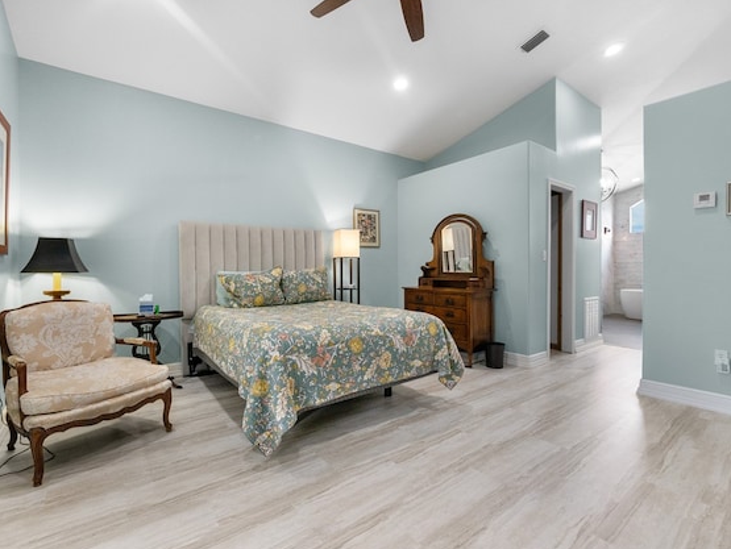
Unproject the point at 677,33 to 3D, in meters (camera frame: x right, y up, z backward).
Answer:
(3.41, 2.64, -4.10)

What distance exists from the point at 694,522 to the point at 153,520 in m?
2.38

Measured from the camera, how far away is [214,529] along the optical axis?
4.92 feet

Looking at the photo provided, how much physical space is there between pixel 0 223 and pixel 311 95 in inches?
123

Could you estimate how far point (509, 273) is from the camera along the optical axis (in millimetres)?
4306

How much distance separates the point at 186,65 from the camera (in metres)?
3.45

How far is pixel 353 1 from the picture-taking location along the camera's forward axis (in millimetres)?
3171

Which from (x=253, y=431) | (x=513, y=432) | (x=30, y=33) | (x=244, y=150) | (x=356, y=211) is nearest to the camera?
(x=253, y=431)

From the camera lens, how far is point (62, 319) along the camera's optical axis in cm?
236

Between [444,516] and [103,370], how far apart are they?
86.1 inches

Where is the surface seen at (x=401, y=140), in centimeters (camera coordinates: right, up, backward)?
(52, 201, -545)

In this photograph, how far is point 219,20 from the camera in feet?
10.1

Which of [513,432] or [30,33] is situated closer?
[513,432]

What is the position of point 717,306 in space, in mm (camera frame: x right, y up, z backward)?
(2685, -245, -2821)

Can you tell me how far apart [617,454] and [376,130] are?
4.49 metres

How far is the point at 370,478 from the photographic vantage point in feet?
6.23

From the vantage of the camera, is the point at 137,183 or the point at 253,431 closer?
the point at 253,431

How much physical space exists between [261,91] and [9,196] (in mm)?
2482

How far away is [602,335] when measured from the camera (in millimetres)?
5891

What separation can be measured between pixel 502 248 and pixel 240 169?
3.27 meters

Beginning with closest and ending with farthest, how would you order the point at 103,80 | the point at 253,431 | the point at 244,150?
the point at 253,431
the point at 103,80
the point at 244,150

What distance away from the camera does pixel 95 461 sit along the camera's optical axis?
6.64ft

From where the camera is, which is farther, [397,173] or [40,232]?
[397,173]
